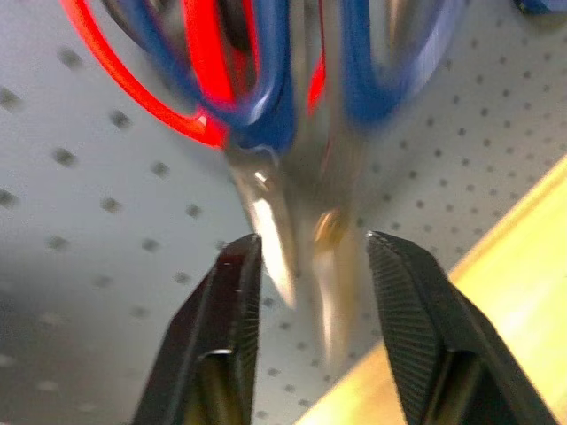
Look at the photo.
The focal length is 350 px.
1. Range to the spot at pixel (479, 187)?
26.8 cm
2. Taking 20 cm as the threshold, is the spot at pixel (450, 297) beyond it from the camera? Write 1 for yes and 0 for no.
0
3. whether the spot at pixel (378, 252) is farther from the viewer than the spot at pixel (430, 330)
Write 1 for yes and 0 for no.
1
